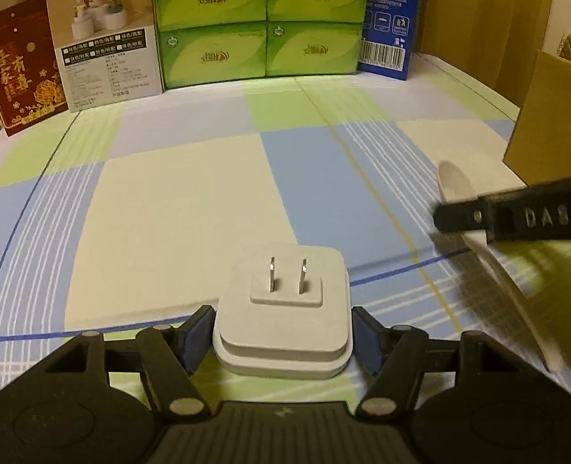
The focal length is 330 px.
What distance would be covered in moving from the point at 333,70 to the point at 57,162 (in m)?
0.36

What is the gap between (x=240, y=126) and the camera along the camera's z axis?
0.30m

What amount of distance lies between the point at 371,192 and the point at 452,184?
64mm

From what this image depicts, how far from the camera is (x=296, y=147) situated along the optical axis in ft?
0.92

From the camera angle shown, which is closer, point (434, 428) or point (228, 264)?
point (434, 428)

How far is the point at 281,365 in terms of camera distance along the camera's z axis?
0.13 m

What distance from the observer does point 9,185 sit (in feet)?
0.78

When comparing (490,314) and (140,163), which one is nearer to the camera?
(490,314)

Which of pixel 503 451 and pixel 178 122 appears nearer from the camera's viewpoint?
pixel 503 451

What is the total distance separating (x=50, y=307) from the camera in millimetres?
158

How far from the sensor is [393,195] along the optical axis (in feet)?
0.78

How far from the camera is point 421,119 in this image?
13.30 inches

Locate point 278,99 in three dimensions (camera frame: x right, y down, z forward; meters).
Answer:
(-0.007, -0.152, 0.354)

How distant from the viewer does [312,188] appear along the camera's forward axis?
241 mm

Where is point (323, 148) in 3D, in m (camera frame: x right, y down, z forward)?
(0.033, -0.073, 0.280)

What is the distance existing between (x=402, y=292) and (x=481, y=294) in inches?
2.19

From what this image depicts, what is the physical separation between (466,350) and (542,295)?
159 mm
